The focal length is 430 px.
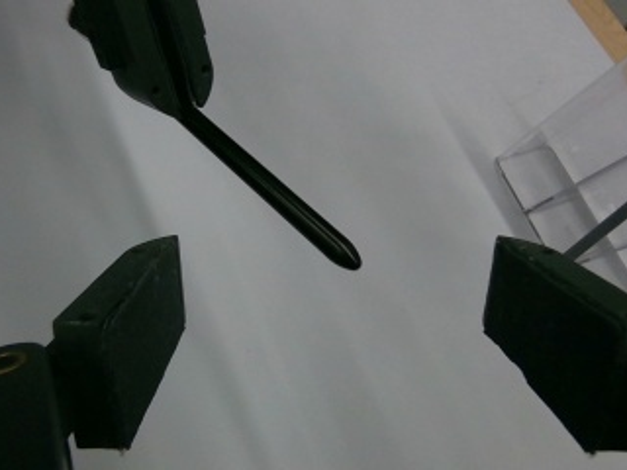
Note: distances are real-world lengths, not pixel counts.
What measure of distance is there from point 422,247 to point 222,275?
11.7cm

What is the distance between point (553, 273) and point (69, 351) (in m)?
0.083

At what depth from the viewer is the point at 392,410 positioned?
0.695ft

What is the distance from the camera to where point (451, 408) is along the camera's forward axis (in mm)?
221

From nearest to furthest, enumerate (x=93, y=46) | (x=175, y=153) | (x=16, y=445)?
(x=16, y=445) < (x=93, y=46) < (x=175, y=153)

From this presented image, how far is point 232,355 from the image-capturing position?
0.198 meters

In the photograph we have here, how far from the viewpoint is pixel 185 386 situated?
187 millimetres

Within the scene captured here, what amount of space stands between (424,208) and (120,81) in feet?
0.613

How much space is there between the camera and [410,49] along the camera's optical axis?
0.314 meters

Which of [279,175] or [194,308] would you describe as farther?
[279,175]

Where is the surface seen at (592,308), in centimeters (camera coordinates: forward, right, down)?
(7.0, 4.5, 1.2)

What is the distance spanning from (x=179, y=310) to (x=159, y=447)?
115 mm

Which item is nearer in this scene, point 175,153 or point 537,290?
point 537,290

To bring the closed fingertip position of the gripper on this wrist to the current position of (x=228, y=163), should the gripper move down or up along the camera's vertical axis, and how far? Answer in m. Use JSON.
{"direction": "up", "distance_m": 0.028}

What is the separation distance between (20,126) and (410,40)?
26.1cm

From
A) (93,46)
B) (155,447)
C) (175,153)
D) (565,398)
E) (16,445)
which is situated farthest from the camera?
(175,153)

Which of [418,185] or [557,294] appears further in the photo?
[418,185]

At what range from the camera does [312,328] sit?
0.215 m

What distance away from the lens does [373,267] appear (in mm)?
238

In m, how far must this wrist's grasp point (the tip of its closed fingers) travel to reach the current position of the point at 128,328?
0.056

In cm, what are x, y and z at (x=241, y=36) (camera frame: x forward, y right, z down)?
(27.1, -4.6, -12.8)

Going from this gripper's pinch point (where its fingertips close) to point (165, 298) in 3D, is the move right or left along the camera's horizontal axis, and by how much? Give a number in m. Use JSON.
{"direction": "left", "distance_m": 0.034}

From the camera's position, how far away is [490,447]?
0.220 metres

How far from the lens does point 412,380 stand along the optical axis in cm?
22.0

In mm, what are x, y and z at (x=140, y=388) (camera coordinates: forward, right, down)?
(74, -31, 27)

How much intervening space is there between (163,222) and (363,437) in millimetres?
143

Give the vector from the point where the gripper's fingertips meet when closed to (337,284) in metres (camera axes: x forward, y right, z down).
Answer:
(0.115, 0.008, 0.020)
